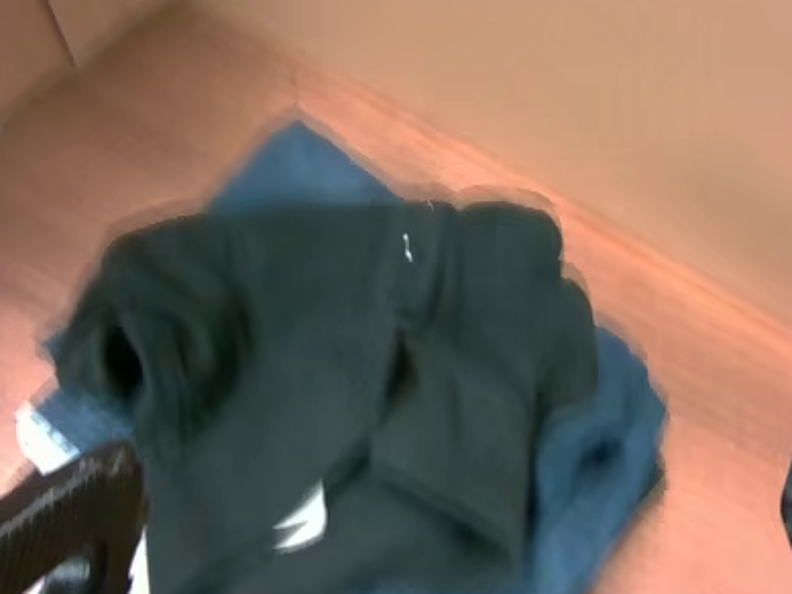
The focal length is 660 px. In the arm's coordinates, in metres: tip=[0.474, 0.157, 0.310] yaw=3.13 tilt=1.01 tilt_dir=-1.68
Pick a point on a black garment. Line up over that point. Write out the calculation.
Black garment: at (343, 346)
Where the gripper would land: (383, 577)
Error right in the picture ≈ -0.026 m
Error up in the picture ≈ 0.092 m
Picture right, in the arm's axes = (cos(yaw), sin(yaw)) = (cos(3.13), sin(3.13)) = (-1.000, 0.012)
Picture up, in the arm's axes = (-sin(yaw), cos(yaw)) = (-0.012, -1.000)
Move = error right × picture right + error up × picture up = -0.026 × (-1.000, 0.012) + 0.092 × (-0.012, -1.000) = (0.025, -0.092) m
New position = tip + move = (0.474, 0.157) + (0.025, -0.092) = (0.499, 0.065) m
Distance to move = √(0.025² + (-0.092)²) = 0.095 m
Lined up before moving (within 0.02 m)? 0.095 ≥ 0.02, so no
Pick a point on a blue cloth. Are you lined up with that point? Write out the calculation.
Blue cloth: at (597, 472)
Where the gripper would land: (383, 577)
Error right in the picture ≈ 0.105 m
Error up in the picture ≈ 0.051 m
Picture right, in the arm's axes = (cos(yaw), sin(yaw)) = (cos(3.13), sin(3.13)) = (-1.000, 0.012)
Picture up, in the arm's axes = (-sin(yaw), cos(yaw)) = (-0.012, -1.000)
Move = error right × picture right + error up × picture up = 0.105 × (-1.000, 0.012) + 0.051 × (-0.012, -1.000) = (-0.106, -0.050) m
New position = tip + move = (0.474, 0.157) + (-0.106, -0.050) = (0.368, 0.107) m
Distance to move = √((-0.106)² + (-0.050)²) = 0.117 m
Lined up (within 0.02 m)? 0.117 ≥ 0.02, so no
